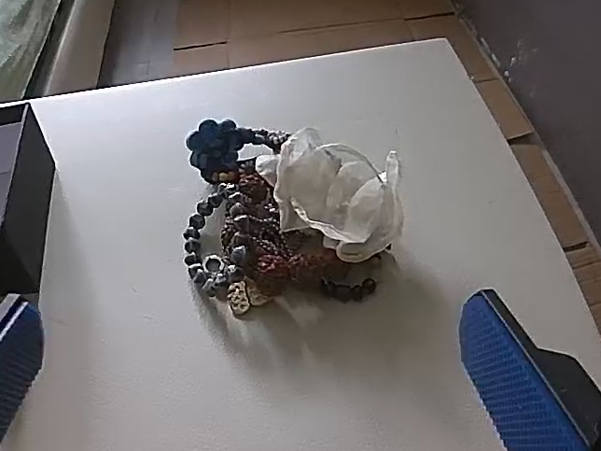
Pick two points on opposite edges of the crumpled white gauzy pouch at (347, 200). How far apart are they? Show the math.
True size ≈ 7.9 cm
Edge pixels: (266, 178), (402, 215)
Size in the image = √((402 − 266)² + (215 − 178)²) = 141 px
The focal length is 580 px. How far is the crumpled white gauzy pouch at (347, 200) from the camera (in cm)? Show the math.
Depth = focal length × true size / size in the image = 580 × 7.9 / 141 = 32.5 cm
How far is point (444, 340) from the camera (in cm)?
27.4
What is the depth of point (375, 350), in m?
0.277
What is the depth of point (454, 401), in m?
0.247
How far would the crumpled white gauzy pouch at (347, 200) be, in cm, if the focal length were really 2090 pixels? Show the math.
Depth = focal length × true size / size in the image = 2090 × 7.9 / 141 = 117.1 cm
